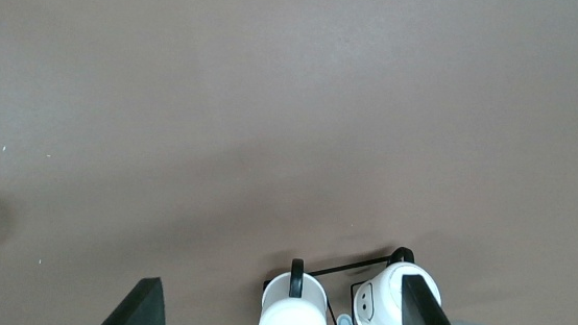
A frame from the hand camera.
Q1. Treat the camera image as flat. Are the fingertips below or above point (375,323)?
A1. above

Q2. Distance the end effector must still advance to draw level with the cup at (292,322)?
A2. 307 millimetres

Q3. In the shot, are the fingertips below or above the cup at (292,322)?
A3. above

